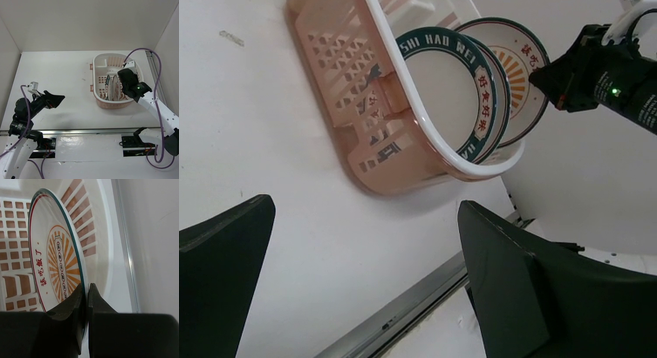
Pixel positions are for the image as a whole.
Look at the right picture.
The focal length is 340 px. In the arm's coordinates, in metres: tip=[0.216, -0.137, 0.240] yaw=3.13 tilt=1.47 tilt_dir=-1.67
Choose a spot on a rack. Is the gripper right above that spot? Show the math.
Rack: pixel (334, 49)
Going straight down, the gripper lands at: (195, 288)
Error right in the picture ≈ 0.065 m
Error up in the picture ≈ 0.291 m
Picture right, in the arm's axes = (cos(yaw), sin(yaw)) = (cos(3.13), sin(3.13)) = (-1.000, 0.012)
Picture up, in the arm's axes = (-sin(yaw), cos(yaw)) = (-0.012, -1.000)
Move = error right × picture right + error up × picture up = 0.065 × (-1.000, 0.012) + 0.291 × (-0.012, -1.000) = (-0.068, -0.290) m
New position = tip + move = (0.216, -0.137) + (-0.068, -0.290) = (0.148, -0.427) m
Length of the move = √((-0.068)² + (-0.290)²) = 0.298 m
Lined up (within 0.02 m)? 0.298 ≥ 0.02, so no
